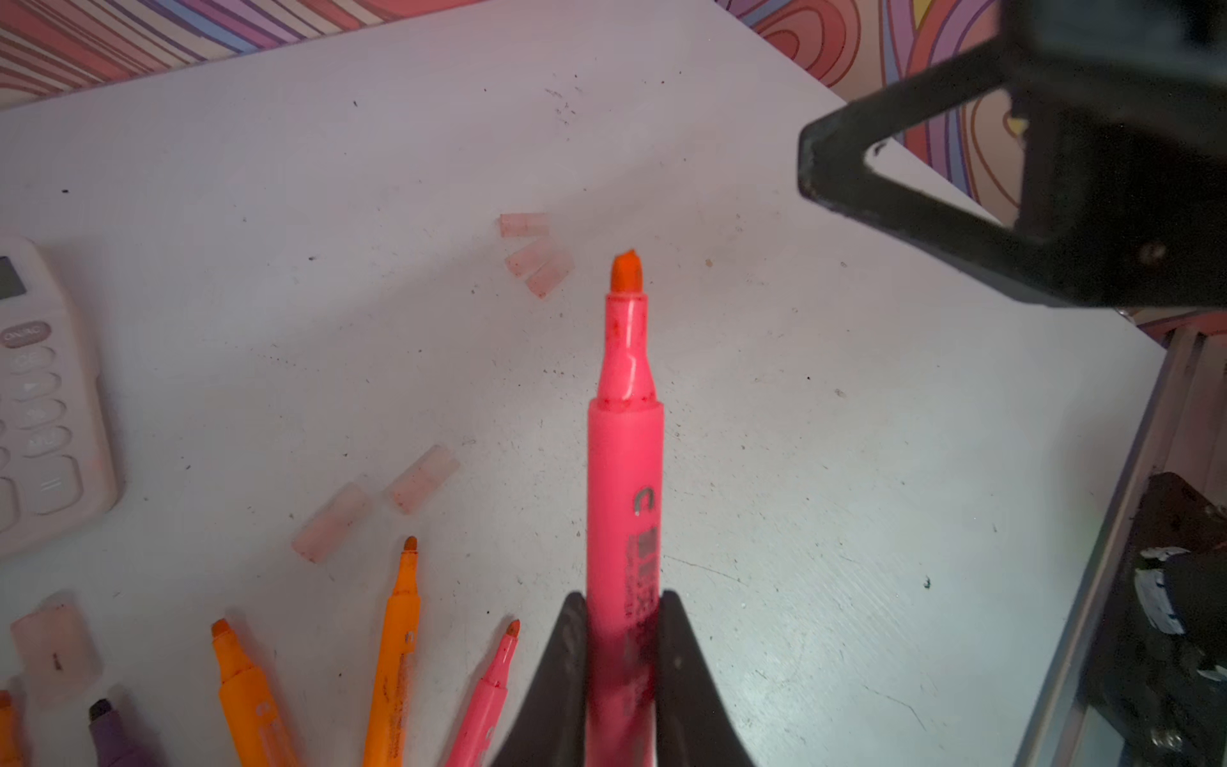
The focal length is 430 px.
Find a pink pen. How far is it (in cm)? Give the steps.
Pixel: (624, 411)
Opposite edges: (588, 508), (659, 509)
Size in the image = √((659 − 588)² + (509 − 508)²) = 71 px
Physical size ≈ 1.4 cm
Distance = focal length × physical size / size in the image = 430 × 1.4 / 71 = 8.5 cm
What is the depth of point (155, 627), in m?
0.19
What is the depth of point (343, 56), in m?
0.39
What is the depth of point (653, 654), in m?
0.08
